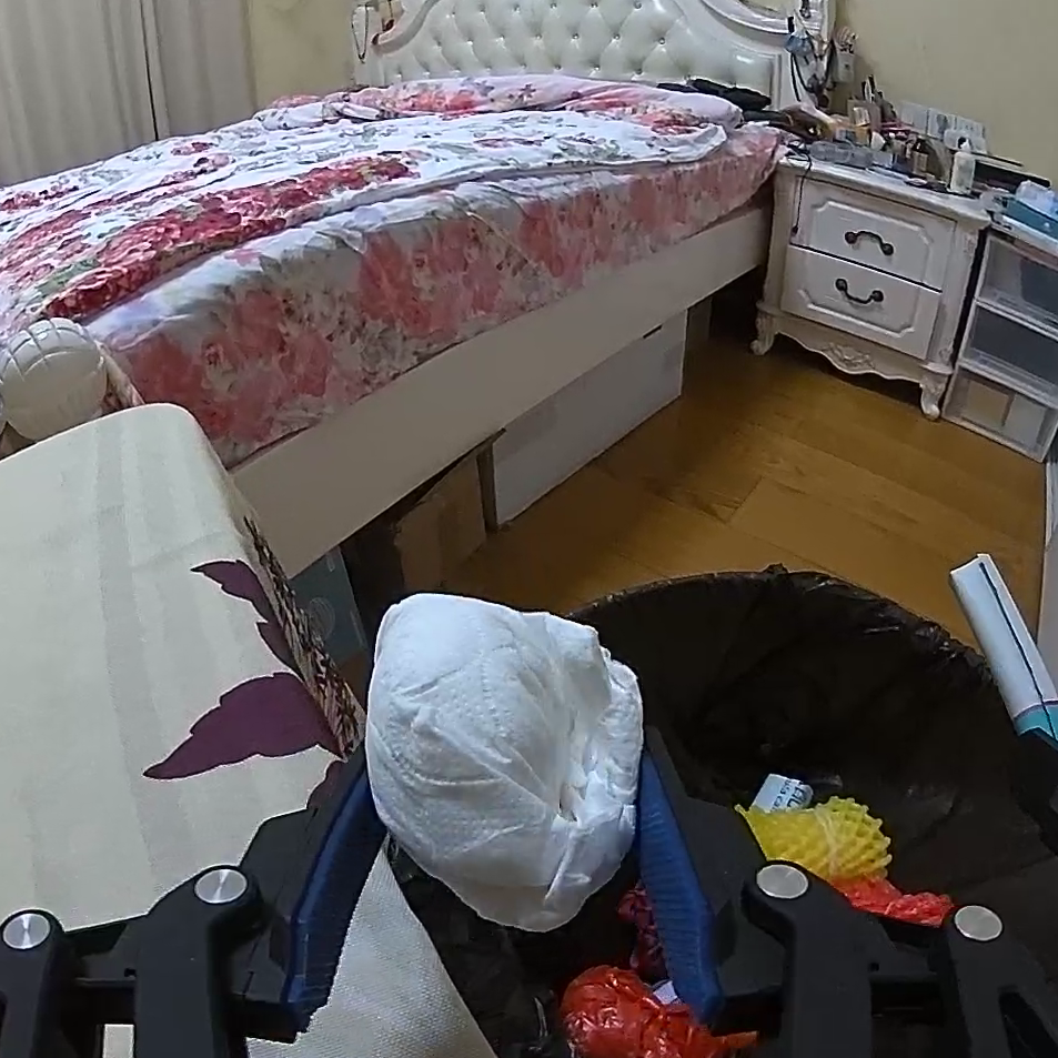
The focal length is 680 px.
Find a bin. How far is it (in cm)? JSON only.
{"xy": [802, 674], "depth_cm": 30.2}
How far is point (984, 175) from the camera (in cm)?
118.3
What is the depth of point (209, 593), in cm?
20.6
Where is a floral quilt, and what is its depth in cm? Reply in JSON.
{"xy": [271, 268], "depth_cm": 57.1}
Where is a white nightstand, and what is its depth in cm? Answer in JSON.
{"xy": [869, 258], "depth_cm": 131.3}
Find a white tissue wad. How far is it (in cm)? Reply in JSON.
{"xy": [505, 729], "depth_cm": 9.2}
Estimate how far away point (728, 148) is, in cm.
119.5
